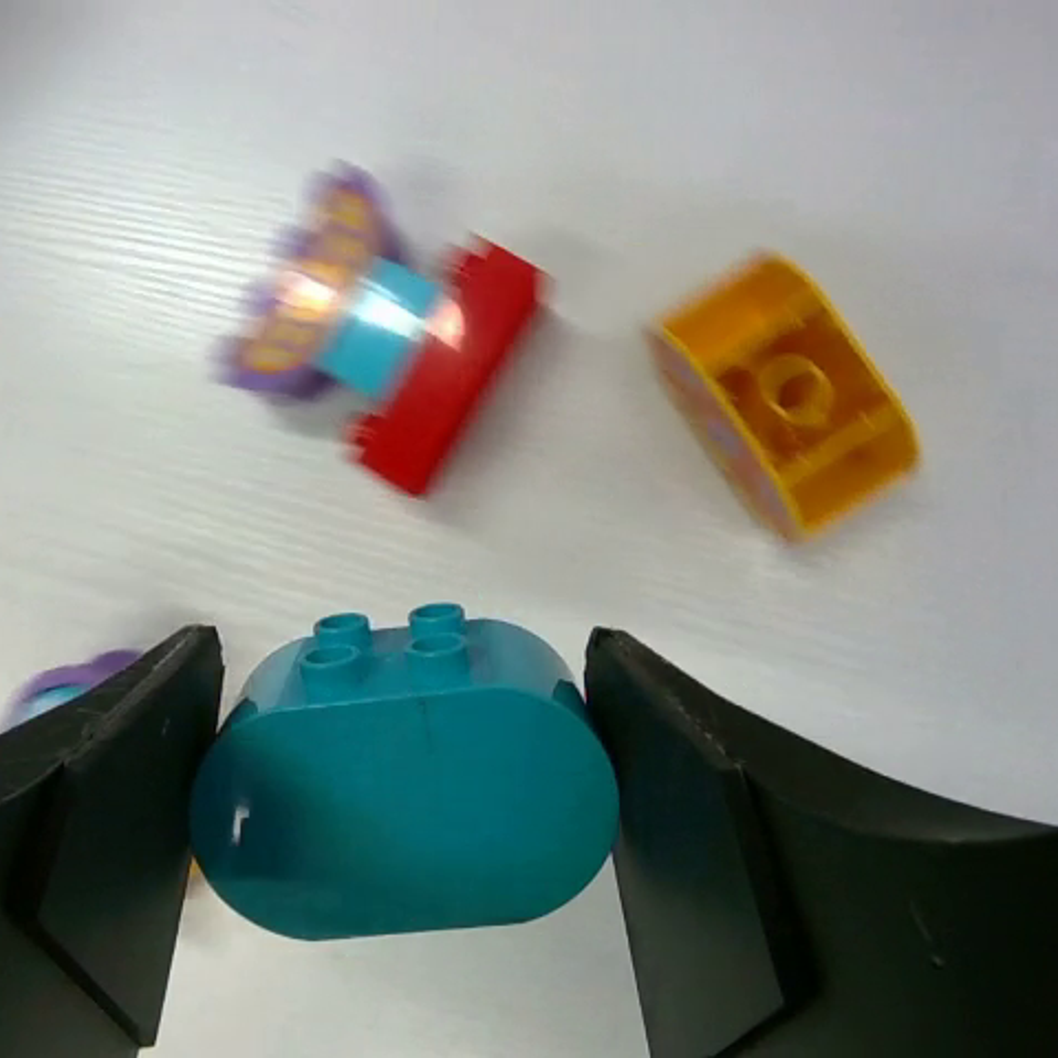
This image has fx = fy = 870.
**If the teal rounded brick at <404, 823> is to end up where the orange rounded brick at <783, 395> is now, must it go left or right in the camera view?
A) right
B) left**
A) right

**If the photo were cut along a vertical line running between the teal rounded brick at <404, 823> and the orange rounded brick at <783, 395>, which piece would hold the orange rounded brick at <783, 395>, the right or left one?
A) left
B) right**
B) right

**With one ping from a sonar on the camera, would it pick up the echo off the teal rounded brick at <404, 823> after the one off the orange rounded brick at <783, 395>?
A) no
B) yes**
A) no

**Cropping in from just one edge, from which edge, bottom or top, would the teal rounded brick at <404, 823> survive longer than the orange rounded brick at <783, 395>?
A) top
B) bottom**
A) top

